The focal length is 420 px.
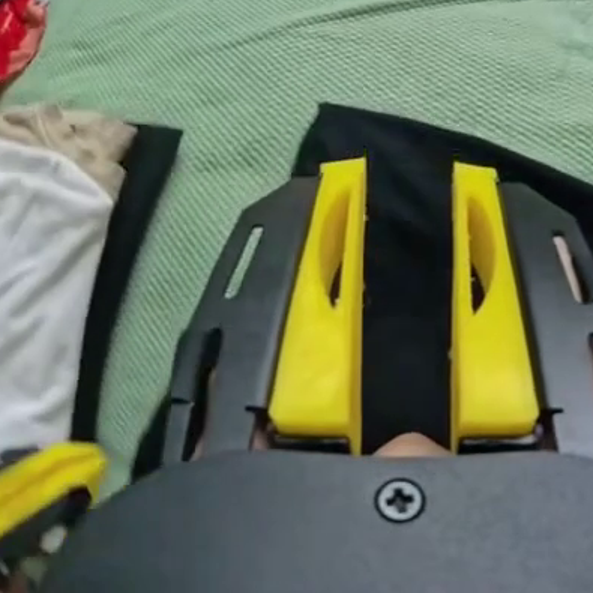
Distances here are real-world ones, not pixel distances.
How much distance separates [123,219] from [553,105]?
1.234 ft

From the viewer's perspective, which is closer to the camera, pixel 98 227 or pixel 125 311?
pixel 98 227

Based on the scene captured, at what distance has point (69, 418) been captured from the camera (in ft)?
1.047

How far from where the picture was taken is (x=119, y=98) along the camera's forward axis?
412mm

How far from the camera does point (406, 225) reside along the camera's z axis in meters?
0.278

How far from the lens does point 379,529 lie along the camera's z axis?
0.169ft

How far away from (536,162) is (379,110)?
140 millimetres

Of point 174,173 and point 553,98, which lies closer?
point 553,98

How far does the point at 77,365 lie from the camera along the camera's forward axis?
1.043 feet

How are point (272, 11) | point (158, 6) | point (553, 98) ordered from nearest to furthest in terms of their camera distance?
point (553, 98), point (272, 11), point (158, 6)

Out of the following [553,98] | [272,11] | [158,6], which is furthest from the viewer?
[158,6]

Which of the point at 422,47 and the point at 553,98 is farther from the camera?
the point at 422,47

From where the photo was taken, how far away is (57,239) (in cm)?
30.4

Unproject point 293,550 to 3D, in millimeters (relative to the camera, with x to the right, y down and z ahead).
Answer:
(-2, 33, 52)

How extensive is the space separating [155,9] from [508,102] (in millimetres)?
438

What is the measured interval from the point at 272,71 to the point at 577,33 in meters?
0.308

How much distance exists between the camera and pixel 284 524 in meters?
0.054

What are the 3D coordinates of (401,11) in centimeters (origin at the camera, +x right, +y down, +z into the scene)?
(9.2, -27.8, 34.0)

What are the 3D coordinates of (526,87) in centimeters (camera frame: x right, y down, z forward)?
(19.3, -17.4, 29.0)

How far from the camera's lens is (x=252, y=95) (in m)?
0.362

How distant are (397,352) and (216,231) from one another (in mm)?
172

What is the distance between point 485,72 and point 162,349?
361 mm

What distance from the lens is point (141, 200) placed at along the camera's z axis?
34.8 cm
